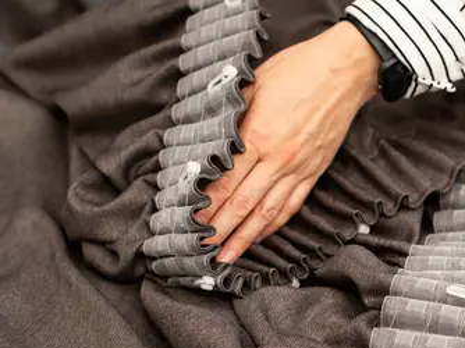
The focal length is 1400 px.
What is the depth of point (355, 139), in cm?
87.6
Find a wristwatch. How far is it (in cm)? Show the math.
Position in the image: (389, 64)
Opposite edges: (350, 14), (404, 95)
Span in pixels = √((404 - 350)² + (95 - 14)²) = 97 px
True span ≈ 6.0 cm
Distance = focal length × true span / span in pixels = 1400 × 6.0 / 97 = 86.6 cm
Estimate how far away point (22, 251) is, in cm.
83.8
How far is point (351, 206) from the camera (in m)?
0.846
